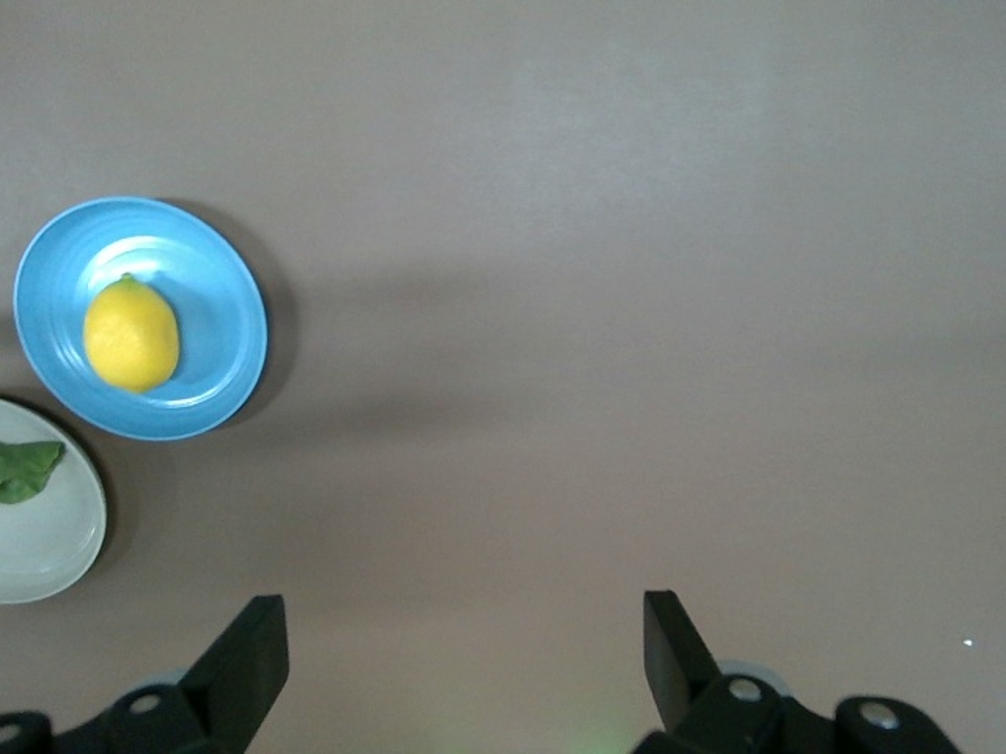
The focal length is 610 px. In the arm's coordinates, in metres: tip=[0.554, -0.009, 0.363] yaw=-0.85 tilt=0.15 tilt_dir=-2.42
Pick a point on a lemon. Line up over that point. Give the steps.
Lemon: pixel (131, 325)
Going straight down, the gripper lands at: (488, 337)
Gap right in the picture ≈ -0.264 m
Gap up in the picture ≈ 0.025 m
Picture right, in the arm's axes = (cos(yaw), sin(yaw)) = (cos(-0.85), sin(-0.85)) = (0.660, -0.751)
Picture up, in the arm's axes = (-sin(yaw), cos(yaw)) = (0.751, 0.660)
Move = gap right × picture right + gap up × picture up = -0.264 × (0.660, -0.751) + 0.025 × (0.751, 0.660) = (-0.155, 0.215) m
Goal = tip + move = (0.554, -0.009) + (-0.155, 0.215) = (0.399, 0.206) m
Distance to move = √((-0.155)² + 0.215²) = 0.265 m
Lined up to begin with (within 0.02 m)? 0.265 ≥ 0.02, so no
